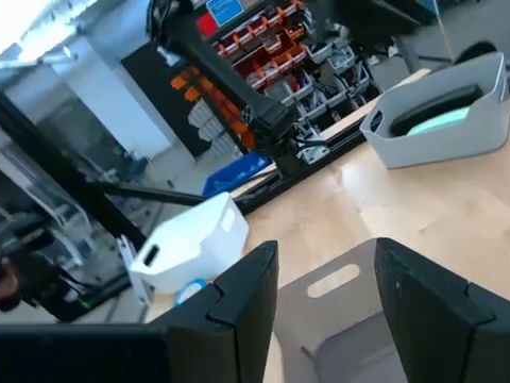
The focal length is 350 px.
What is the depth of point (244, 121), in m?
0.667
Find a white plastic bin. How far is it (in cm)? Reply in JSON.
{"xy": [204, 246], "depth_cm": 55.9}
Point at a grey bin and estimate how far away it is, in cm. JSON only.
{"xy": [474, 136], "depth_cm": 44.9}
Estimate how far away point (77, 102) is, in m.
4.371
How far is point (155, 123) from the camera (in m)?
4.600
